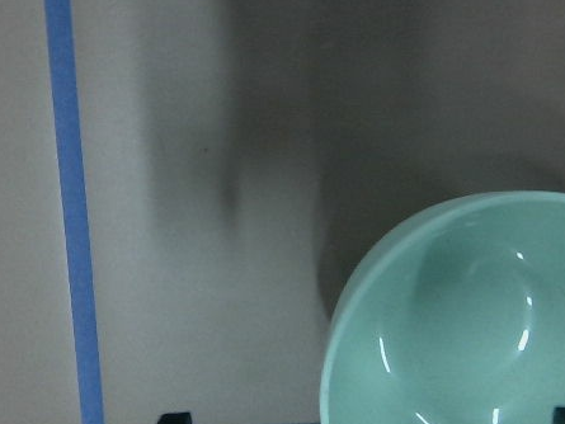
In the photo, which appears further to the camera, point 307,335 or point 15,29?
point 307,335

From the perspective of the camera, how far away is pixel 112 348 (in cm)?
26.8

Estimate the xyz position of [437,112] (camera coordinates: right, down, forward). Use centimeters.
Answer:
(6.7, -4.3, 25.0)

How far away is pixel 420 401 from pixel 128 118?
17.9 cm

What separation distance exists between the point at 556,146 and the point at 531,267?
0.182ft

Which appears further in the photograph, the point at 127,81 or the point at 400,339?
the point at 400,339

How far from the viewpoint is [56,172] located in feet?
0.815

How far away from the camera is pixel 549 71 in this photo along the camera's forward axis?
24.8 centimetres

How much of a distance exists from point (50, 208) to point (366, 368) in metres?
0.148

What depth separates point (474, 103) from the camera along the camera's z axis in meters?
0.250

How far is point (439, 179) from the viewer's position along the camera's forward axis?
257 millimetres

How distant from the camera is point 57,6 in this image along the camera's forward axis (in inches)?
9.17

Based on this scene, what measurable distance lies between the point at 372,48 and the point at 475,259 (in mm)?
102

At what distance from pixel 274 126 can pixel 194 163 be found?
0.037m

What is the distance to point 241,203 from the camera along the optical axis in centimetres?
25.5

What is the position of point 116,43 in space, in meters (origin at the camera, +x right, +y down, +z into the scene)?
(-0.065, -0.066, 0.237)

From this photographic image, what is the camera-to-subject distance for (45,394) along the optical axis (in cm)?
27.1

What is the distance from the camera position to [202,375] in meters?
0.273

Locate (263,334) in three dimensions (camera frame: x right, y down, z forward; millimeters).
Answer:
(-9, 56, 270)

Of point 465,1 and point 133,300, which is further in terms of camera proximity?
point 133,300

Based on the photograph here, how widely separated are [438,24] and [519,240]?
0.098 m
